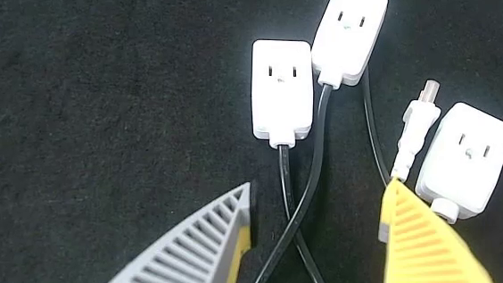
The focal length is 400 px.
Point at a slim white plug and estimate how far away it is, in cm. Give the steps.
Location: (421, 114)
Edge pixels: (390, 175), (438, 83)
Apparent span = √((438 − 390)² + (175 − 83)²) = 104 px
Actual span ≈ 5.2 cm
Depth = focal length × actual span ÷ apparent span = 400 × 5.2 ÷ 104 = 20.0 cm
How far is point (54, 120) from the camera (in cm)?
20.0
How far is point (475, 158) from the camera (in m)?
0.186
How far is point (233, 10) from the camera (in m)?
0.239
